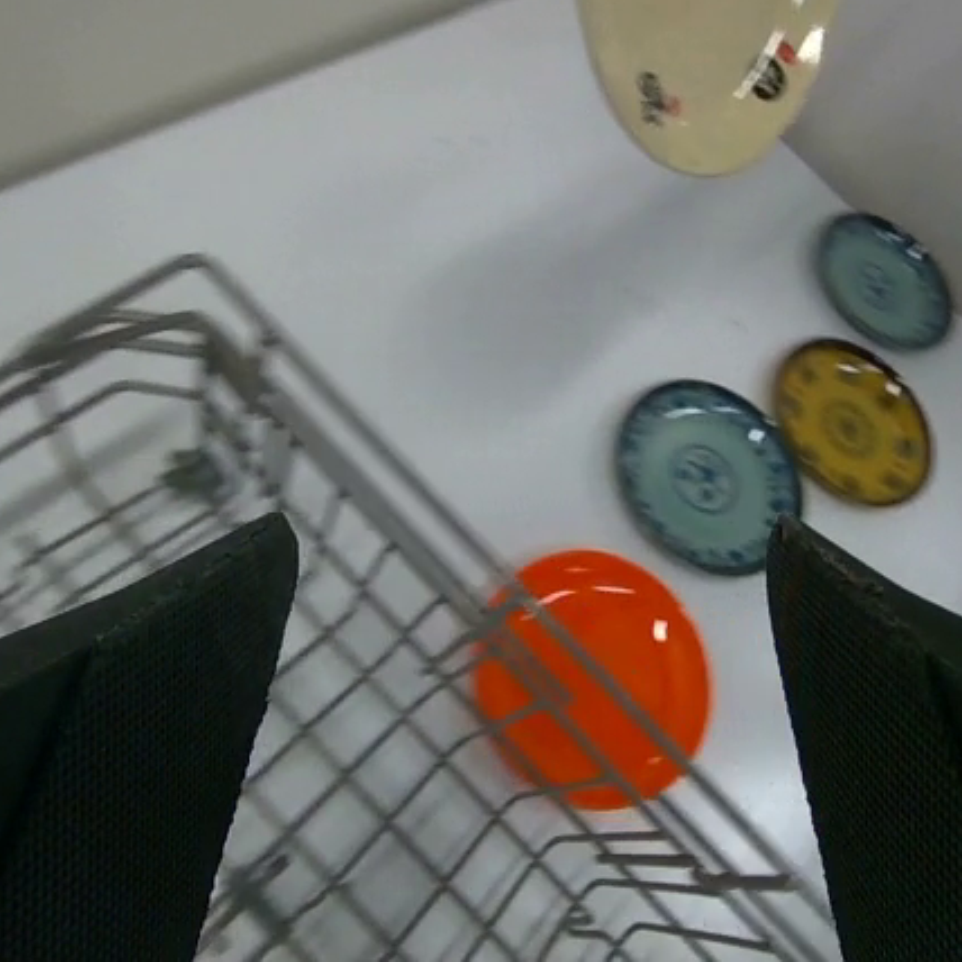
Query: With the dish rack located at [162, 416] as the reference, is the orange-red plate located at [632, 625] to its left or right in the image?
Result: right
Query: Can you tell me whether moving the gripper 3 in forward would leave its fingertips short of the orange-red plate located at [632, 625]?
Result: yes
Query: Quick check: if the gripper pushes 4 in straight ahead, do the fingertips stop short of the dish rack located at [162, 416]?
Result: yes
